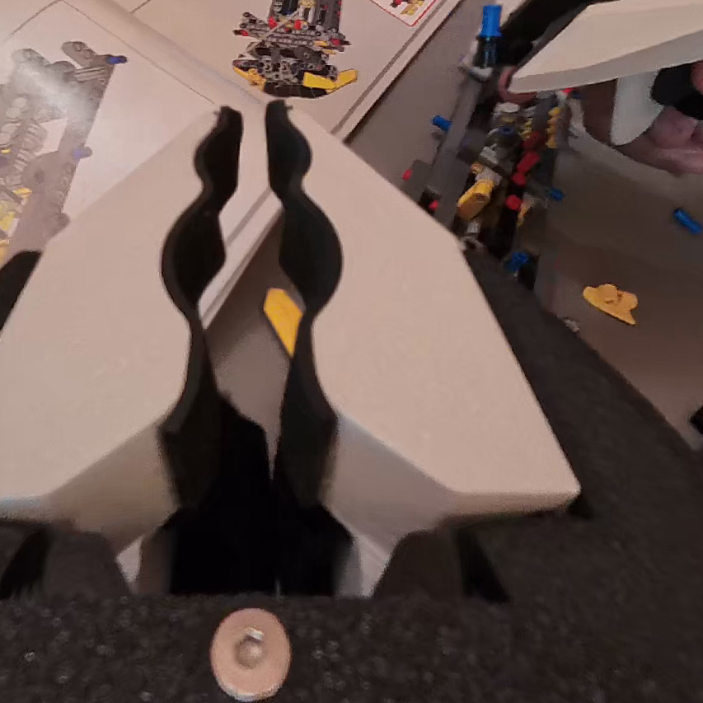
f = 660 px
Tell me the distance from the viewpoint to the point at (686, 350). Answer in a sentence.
Looking through the camera, the point at (686, 350) is about 32 cm away.
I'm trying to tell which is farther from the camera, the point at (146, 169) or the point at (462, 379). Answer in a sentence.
Out of the point at (146, 169) and the point at (462, 379), the one further from the camera is the point at (146, 169).
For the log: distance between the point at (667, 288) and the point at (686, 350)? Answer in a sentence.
The distance of the point at (667, 288) from the point at (686, 350) is about 3 cm.
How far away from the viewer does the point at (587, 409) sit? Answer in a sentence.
Along the camera's viewing axis, the point at (587, 409) is 8 cm out.
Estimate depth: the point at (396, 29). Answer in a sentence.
The range from the camera to the point at (396, 29) is 34 cm.
